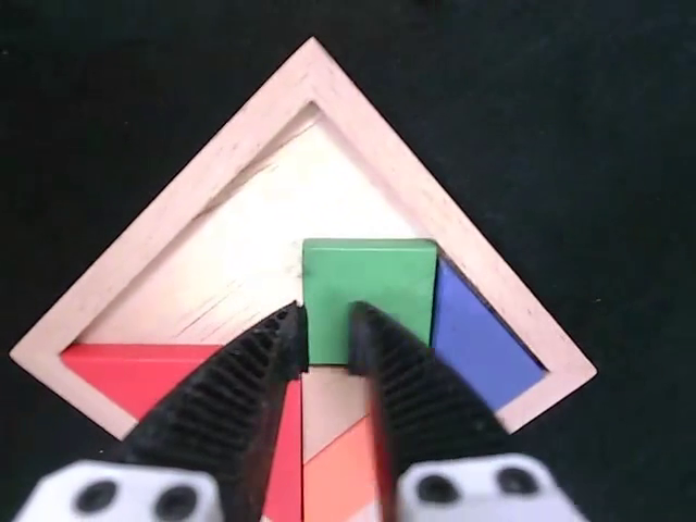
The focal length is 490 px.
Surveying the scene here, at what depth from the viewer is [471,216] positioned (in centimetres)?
14.3

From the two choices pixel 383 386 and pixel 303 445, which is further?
pixel 303 445

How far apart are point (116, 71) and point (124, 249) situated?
1.81 inches

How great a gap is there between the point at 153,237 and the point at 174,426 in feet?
0.205

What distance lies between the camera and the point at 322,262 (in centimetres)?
13.7

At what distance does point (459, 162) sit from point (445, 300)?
3.9cm

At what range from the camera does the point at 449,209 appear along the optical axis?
13.8 centimetres

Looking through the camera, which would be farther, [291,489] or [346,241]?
[291,489]

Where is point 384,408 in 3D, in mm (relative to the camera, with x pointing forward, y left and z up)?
(95, -8, -30)

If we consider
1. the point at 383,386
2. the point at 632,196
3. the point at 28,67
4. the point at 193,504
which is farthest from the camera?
the point at 632,196

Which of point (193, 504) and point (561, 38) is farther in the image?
point (561, 38)

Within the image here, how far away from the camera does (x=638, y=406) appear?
0.169m

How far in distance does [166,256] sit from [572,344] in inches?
4.82

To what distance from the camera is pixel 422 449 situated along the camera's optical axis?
0.279 feet

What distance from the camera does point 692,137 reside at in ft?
0.458

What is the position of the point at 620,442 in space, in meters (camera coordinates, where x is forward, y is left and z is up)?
(0.174, -0.098, -0.066)

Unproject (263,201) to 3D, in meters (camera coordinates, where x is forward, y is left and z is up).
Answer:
(0.136, 0.022, 0.014)

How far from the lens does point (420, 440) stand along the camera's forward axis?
0.087 meters

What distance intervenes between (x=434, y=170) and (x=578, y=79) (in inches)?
1.74

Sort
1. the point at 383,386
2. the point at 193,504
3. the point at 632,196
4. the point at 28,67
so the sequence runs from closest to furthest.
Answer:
the point at 193,504 < the point at 383,386 < the point at 28,67 < the point at 632,196

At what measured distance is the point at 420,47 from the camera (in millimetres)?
128

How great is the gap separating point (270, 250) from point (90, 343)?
0.061 metres

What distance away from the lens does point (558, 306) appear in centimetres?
15.4
